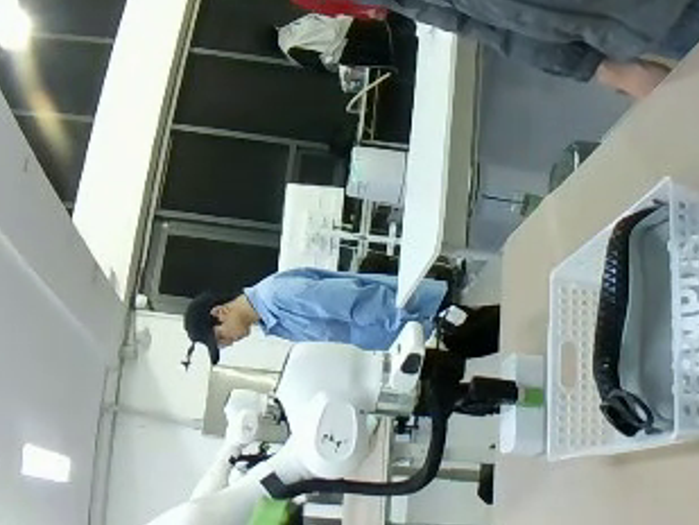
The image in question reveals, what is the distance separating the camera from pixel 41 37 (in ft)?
20.962

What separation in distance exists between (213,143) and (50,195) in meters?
2.809

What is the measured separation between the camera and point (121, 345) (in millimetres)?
6318

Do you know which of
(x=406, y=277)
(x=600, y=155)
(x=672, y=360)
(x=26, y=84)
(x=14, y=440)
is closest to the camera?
(x=672, y=360)

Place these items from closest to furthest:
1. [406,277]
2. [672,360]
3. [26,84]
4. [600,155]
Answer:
[672,360] < [600,155] < [406,277] < [26,84]

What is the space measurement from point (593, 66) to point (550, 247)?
0.282 m

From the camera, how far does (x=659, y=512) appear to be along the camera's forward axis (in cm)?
70.1

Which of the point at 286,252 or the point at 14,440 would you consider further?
the point at 286,252

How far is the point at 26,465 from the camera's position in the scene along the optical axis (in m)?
4.204

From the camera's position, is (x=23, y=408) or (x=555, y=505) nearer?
(x=555, y=505)

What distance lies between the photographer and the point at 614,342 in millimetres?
624

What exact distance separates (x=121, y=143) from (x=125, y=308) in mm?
1315

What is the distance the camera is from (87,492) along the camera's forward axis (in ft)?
17.699

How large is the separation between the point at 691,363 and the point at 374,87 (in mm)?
6454

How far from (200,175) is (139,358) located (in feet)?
5.736

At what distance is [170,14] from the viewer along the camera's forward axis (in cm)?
679.6

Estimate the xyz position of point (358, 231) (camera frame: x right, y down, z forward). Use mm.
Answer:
(58, -207, 5560)

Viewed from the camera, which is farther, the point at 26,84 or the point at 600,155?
the point at 26,84

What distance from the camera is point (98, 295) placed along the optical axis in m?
5.645

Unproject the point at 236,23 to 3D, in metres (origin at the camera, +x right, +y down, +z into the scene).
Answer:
(-1.051, -2.125, 7.108)

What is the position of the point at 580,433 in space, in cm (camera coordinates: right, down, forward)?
(24.0, 18.1, 82.4)

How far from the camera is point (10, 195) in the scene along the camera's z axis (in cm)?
391.1

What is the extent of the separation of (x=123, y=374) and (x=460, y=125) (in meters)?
4.760
